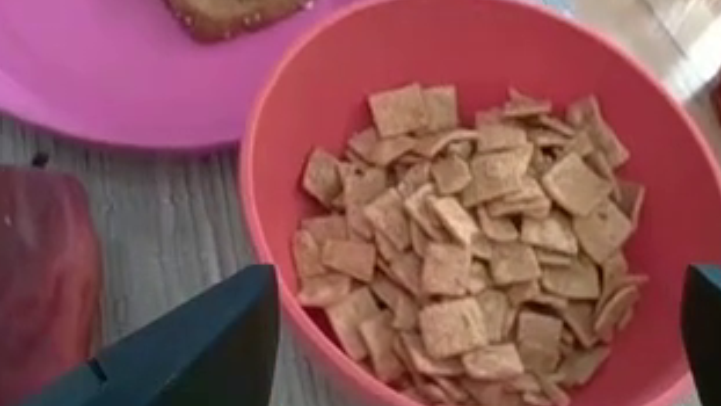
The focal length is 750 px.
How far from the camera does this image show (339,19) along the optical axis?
236 mm

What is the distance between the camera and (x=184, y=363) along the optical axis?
0.247 feet

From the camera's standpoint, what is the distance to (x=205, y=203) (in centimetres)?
27.6

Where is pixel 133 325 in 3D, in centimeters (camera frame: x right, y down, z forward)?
(-7.2, 3.9, 25.0)

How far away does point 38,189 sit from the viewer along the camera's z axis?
206 millimetres

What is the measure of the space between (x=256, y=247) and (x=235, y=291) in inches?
3.81

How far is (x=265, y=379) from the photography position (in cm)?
9.9

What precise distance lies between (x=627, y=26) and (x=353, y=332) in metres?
0.230

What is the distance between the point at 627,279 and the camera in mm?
243

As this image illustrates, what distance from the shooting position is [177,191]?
276mm

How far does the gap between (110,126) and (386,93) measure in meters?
0.096

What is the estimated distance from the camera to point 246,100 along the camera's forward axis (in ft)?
0.951

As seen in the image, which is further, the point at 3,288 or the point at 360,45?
the point at 360,45

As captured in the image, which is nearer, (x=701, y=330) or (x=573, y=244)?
(x=701, y=330)

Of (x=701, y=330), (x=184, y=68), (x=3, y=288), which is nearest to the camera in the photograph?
(x=701, y=330)

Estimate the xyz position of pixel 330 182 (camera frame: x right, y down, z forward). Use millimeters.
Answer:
(-10, -7, 263)

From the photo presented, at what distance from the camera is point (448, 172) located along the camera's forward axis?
0.810 ft

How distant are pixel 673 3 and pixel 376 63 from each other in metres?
0.210

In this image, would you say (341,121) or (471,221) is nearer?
(471,221)

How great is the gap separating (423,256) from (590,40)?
95 mm

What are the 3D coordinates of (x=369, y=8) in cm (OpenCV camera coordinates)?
(0.3, -6.3, 24.1)

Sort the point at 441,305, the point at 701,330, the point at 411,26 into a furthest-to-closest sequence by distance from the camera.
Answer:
the point at 411,26, the point at 441,305, the point at 701,330

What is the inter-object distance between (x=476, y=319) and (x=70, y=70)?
17.5 cm
